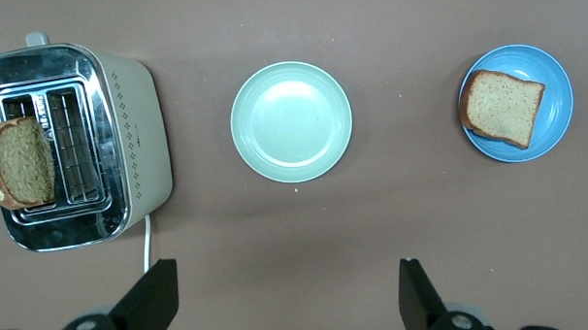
Operator: Tell me how much farther the gripper must advance to line up with the toaster at (93, 103). (in cm) Round it.
Robot: 29 cm
Operator: Tell me how to nudge the arm so it's aiming right at the toaster at (93, 103). (in cm) Round it.
Robot: 25 cm left, 6 cm up
